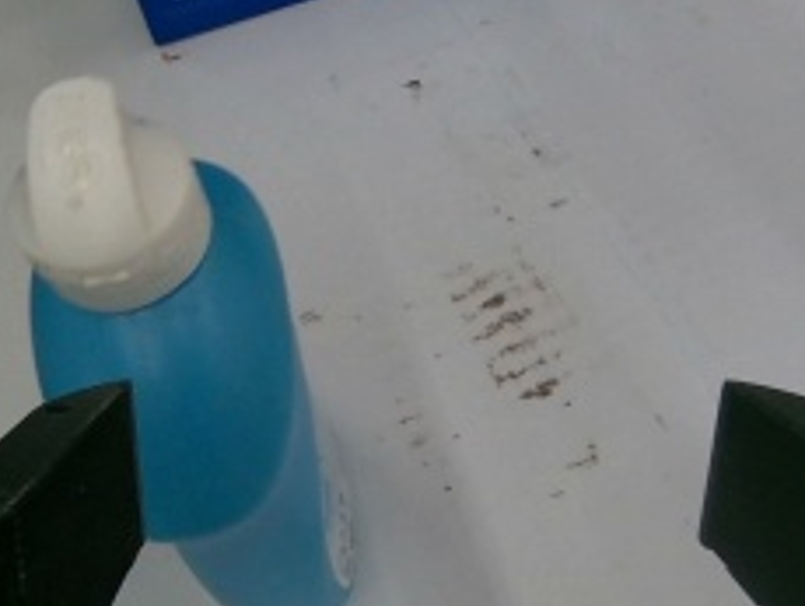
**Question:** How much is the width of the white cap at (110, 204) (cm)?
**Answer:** 3.3

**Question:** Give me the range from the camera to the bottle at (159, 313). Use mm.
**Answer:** 132

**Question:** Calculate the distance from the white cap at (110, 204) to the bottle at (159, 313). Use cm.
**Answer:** 2.0

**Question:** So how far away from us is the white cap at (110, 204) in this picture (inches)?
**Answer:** 4.7

